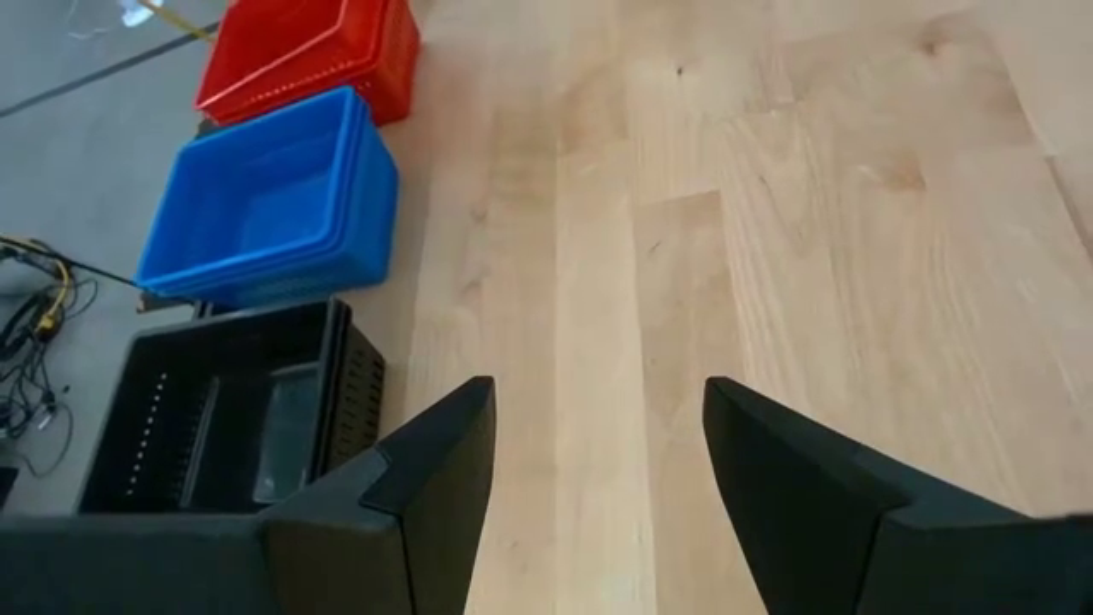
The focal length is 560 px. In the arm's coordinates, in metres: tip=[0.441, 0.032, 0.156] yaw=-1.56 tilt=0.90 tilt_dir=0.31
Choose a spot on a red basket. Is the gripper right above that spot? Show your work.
Red basket: at (344, 31)
Going straight down, the gripper lands at: (707, 520)
Gap right in the image: about -0.183 m
Gap up in the image: about 0.302 m
Image right, in the arm's axes = (cos(yaw), sin(yaw)) = (cos(-1.56), sin(-1.56)) = (0.011, -1.000)
Image up, in the arm's axes = (-sin(yaw), cos(yaw)) = (1.000, 0.011)
Move = gap right * image right + gap up * image up = -0.183 * (0.011, -1.000) + 0.302 * (1.000, 0.011) = (0.300, 0.186) m
Goal = tip + move = (0.441, 0.032) + (0.300, 0.186) = (0.741, 0.218) m
Distance to move = sqrt(0.300^2 + 0.186^2) = 0.353 m
Lined up (within 0.02 m)? 0.353 >= 0.02, so no
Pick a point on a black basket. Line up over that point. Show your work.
Black basket: at (248, 378)
Going straight down, the gripper lands at: (707, 520)
Gap right in the image: about -0.278 m
Gap up in the image: about 0.099 m
Image right, in the arm's axes = (cos(yaw), sin(yaw)) = (cos(-1.56), sin(-1.56)) = (0.011, -1.000)
Image up, in the arm's axes = (-sin(yaw), cos(yaw)) = (1.000, 0.011)
Move = gap right * image right + gap up * image up = -0.278 * (0.011, -1.000) + 0.099 * (1.000, 0.011) = (0.096, 0.279) m
Goal = tip + move = (0.441, 0.032) + (0.096, 0.279) = (0.537, 0.311) m
Distance to move = sqrt(0.096^2 + 0.279^2) = 0.295 m
Already lined up (within 0.02 m)? 0.295 >= 0.02, so no
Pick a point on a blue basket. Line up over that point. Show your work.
Blue basket: at (275, 219)
Going straight down, the gripper lands at: (707, 520)
Gap right in the image: about -0.287 m
Gap up in the image: about 0.226 m
Image right, in the arm's axes = (cos(yaw), sin(yaw)) = (cos(-1.56), sin(-1.56)) = (0.011, -1.000)
Image up, in the arm's axes = (-sin(yaw), cos(yaw)) = (1.000, 0.011)
Move = gap right * image right + gap up * image up = -0.287 * (0.011, -1.000) + 0.226 * (1.000, 0.011) = (0.223, 0.289) m
Goal = tip + move = (0.441, 0.032) + (0.223, 0.289) = (0.664, 0.321) m
Distance to move = sqrt(0.223^2 + 0.289^2) = 0.365 m
Already lined up (within 0.02 m)? 0.365 >= 0.02, so no
